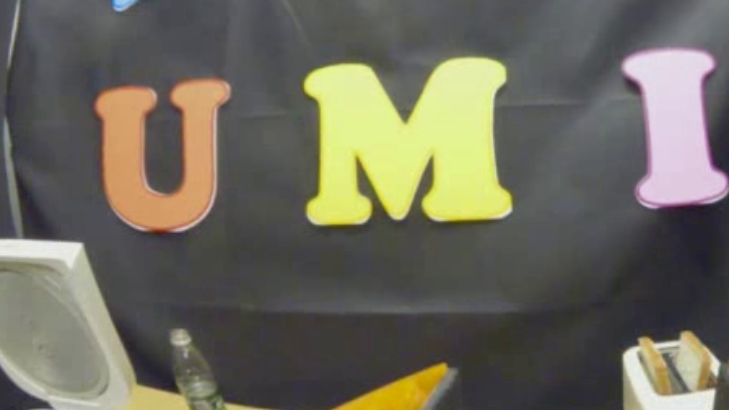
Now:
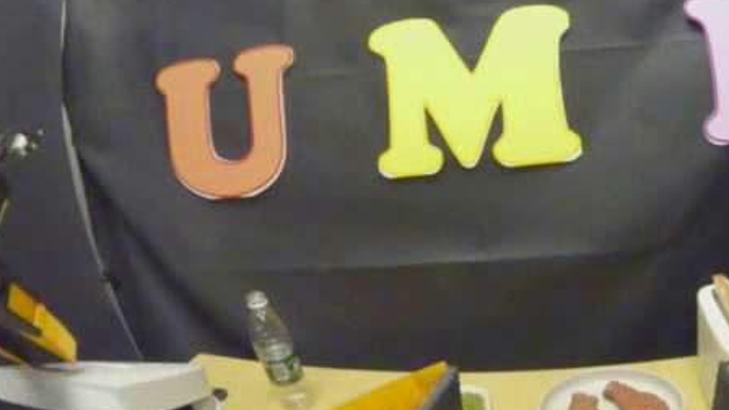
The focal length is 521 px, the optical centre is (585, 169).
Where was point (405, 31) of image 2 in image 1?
[342, 76]
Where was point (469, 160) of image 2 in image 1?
[398, 212]
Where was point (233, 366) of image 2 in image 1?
[158, 398]
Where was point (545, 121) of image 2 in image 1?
[476, 176]
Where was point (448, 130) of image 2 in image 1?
[378, 181]
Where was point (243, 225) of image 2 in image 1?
[171, 259]
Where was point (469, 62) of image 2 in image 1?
[403, 112]
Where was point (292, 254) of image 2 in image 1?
[218, 293]
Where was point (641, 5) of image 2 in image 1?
[580, 62]
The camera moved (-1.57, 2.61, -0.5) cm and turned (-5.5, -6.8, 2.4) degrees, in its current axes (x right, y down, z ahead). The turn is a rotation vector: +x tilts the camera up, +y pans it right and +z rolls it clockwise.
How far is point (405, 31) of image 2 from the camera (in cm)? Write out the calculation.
Match in image 1: (342, 76)
Lens distortion: too large to triangulate
Depth by eye ≈ 85.4 cm
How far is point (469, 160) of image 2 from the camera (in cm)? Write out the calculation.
Match in image 1: (398, 212)
Lens distortion: too large to triangulate
Depth by eye ≈ 88.0 cm
